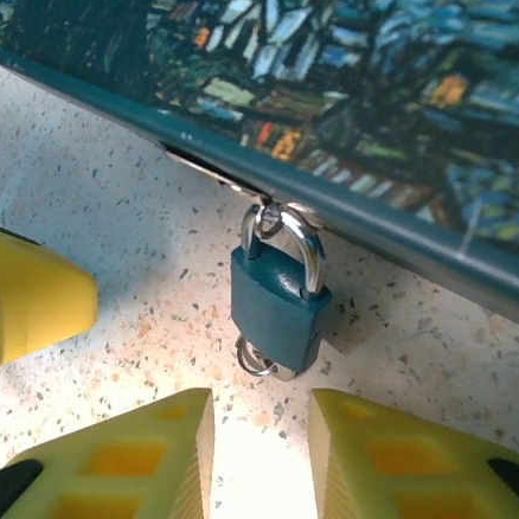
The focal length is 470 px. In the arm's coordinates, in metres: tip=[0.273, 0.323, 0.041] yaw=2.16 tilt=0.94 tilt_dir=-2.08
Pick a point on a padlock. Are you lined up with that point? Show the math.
Padlock: at (280, 300)
Where the gripper would land if lowered vertically: (325, 409)
Offset right in the picture ≈ 0.007 m, after correcting for the viewing angle (in raw pixels, the point is left of the landing spot)
Offset up in the picture ≈ 0.021 m
Picture right, in the arm's axes = (cos(yaw), sin(yaw)) = (cos(2.16), sin(2.16)) = (-0.556, 0.831)
Picture up, in the arm's axes = (-sin(yaw), cos(yaw)) = (-0.831, -0.556)
Move = offset right × picture right + offset up × picture up = 0.007 × (-0.556, 0.831) + 0.021 × (-0.831, -0.556) = (-0.021, -0.006) m
Goal = tip + move = (0.273, 0.323) + (-0.021, -0.006) = (0.252, 0.317) m
Length of the move = √((-0.021)² + (-0.006)²) = 0.022 m
Lined up (within 0.02 m)? 0.022 ≥ 0.02, so no
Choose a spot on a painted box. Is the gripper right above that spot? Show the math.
Painted box: at (407, 69)
Where the gripper would land if lowered vertically: (325, 409)
Offset right in the picture ≈ 0.044 m
Offset up in the picture ≈ 0.038 m
Picture right, in the arm's axes = (cos(yaw), sin(yaw)) = (cos(2.16), sin(2.16)) = (-0.556, 0.831)
Picture up, in the arm's axes = (-sin(yaw), cos(yaw)) = (-0.831, -0.556)
Move = offset right × picture right + offset up × picture up = 0.044 × (-0.556, 0.831) + 0.038 × (-0.831, -0.556) = (-0.056, 0.015) m
Goal = tip + move = (0.273, 0.323) + (-0.056, 0.015) = (0.217, 0.338) m
Length of the move = √((-0.056)² + 0.015²) = 0.058 m
Lined up (within 0.02 m)? 0.058 ≥ 0.02, so no
